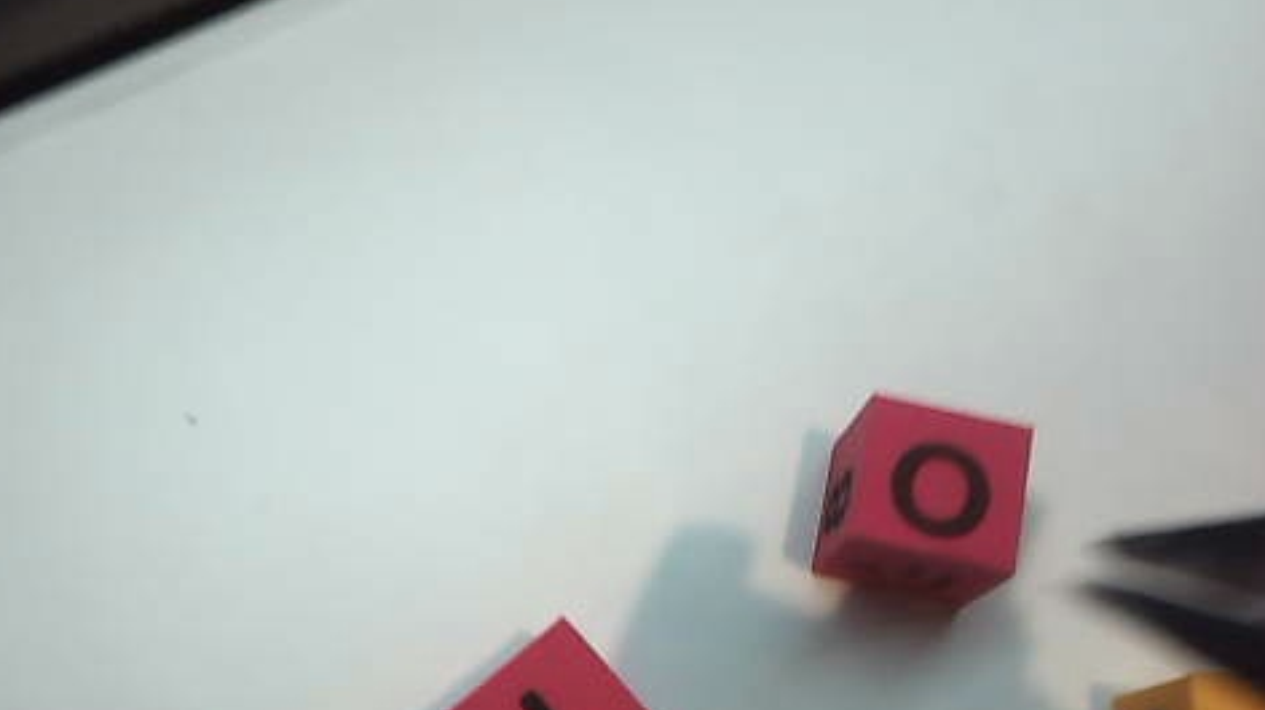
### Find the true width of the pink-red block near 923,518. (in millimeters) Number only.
61

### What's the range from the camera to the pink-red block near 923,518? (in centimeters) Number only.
38.0

